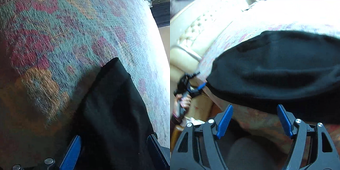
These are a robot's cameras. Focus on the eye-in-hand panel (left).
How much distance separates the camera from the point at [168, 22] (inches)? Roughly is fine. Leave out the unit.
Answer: 82
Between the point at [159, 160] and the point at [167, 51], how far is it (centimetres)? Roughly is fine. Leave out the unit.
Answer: 335
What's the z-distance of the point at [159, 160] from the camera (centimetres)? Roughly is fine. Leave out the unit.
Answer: 6
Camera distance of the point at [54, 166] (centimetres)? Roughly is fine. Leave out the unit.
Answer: 7
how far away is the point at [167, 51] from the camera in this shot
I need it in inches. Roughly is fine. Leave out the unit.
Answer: 101
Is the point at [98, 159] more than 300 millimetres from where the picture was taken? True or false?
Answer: false
